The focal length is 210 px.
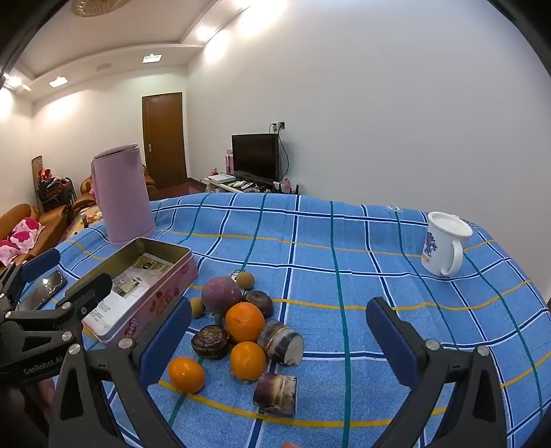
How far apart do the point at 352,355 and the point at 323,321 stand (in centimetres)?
6.2

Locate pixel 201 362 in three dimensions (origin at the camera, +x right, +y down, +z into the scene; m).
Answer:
(-0.084, 0.137, 0.192)

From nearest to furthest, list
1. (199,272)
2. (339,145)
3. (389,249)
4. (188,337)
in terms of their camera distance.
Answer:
(188,337) → (199,272) → (389,249) → (339,145)

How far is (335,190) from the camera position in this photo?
1604mm

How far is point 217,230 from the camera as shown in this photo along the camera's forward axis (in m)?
0.453

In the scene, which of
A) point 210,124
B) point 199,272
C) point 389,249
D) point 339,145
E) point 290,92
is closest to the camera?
point 199,272

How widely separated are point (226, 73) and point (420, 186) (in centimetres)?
270.6

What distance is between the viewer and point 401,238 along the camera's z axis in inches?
15.84

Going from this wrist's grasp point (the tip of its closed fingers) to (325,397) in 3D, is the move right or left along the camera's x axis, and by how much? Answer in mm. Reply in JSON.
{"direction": "right", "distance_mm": 44}

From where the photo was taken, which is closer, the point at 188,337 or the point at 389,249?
the point at 188,337

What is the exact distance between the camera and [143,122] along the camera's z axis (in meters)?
3.136

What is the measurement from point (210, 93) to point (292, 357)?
3.544 meters

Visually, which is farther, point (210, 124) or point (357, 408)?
point (210, 124)

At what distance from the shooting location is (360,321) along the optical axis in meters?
0.242

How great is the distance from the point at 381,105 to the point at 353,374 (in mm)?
1476

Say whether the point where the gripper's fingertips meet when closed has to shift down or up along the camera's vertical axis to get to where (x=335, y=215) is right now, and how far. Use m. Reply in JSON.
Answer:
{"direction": "up", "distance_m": 0.083}

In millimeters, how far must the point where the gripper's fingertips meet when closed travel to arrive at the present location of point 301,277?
199

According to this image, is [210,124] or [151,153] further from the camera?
[151,153]

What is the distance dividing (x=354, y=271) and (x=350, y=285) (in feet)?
0.129

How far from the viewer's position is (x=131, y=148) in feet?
1.176

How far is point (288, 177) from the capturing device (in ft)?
6.427

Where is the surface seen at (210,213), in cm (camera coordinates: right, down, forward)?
(-16.0, -5.5, 48.1)

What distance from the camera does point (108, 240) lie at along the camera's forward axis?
1.420ft

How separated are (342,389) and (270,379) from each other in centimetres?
7.6

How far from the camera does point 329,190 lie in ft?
5.421

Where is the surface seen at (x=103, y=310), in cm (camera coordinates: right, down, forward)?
(-27.2, 11.5, 23.2)

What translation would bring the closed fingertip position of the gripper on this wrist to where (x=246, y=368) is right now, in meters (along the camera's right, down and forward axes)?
(-0.030, 0.085, 0.038)
